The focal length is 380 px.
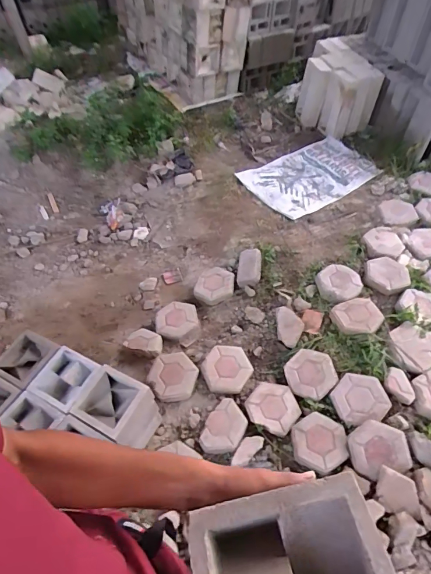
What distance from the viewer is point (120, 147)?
7.457 ft

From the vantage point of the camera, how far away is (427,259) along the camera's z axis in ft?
6.33

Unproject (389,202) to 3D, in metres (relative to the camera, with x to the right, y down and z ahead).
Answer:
(1.035, -0.503, 2.239)

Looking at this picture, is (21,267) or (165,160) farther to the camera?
(165,160)

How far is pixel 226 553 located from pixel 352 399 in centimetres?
119.9

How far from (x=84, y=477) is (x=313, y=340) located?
137.4cm

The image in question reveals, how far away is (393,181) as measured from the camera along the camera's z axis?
7.789ft

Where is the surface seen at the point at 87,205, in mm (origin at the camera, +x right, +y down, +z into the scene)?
(-787, -501, 2313)

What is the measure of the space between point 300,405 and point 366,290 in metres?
0.66

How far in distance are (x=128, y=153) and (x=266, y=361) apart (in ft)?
4.92

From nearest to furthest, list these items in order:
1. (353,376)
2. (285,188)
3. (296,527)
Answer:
(296,527) → (353,376) → (285,188)

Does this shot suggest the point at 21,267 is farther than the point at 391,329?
Yes

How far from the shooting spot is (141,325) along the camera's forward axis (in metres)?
1.86

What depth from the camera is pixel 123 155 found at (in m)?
2.29

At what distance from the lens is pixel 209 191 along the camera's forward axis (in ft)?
7.62

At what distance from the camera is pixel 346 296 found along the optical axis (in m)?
1.74

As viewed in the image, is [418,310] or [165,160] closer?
[418,310]

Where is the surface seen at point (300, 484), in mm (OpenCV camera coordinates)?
(98, 225, 432)

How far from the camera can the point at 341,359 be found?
1604 mm

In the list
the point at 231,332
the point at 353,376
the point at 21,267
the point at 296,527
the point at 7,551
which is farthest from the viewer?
the point at 21,267

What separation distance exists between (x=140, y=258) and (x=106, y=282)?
0.23 m

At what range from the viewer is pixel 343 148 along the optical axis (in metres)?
2.63

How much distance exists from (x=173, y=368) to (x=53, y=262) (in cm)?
100.7
